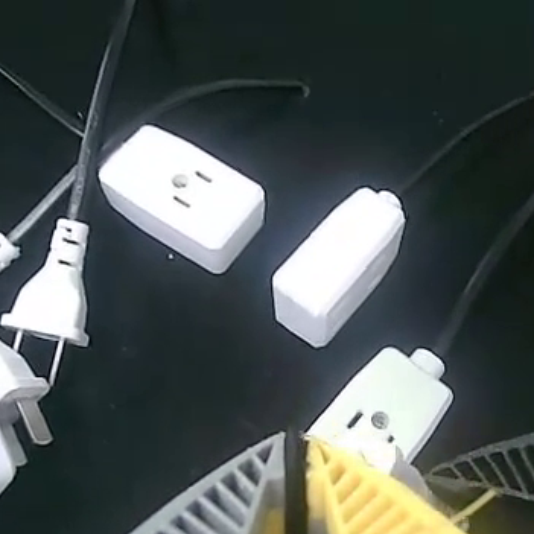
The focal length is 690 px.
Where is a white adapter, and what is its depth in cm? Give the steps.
Position in the image: (178, 193)
Opposite edges: (113, 155), (252, 238)
Size in pixels = √((252 − 113)² + (238 − 155)²) = 162 px
Physical size ≈ 5.1 cm
Distance = focal length × physical size / size in pixels = 690 × 5.1 / 162 = 21.7 cm
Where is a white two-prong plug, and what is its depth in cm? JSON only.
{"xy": [50, 303], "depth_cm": 20.9}
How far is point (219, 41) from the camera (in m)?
0.269
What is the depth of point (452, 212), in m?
0.258
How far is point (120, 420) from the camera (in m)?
0.212
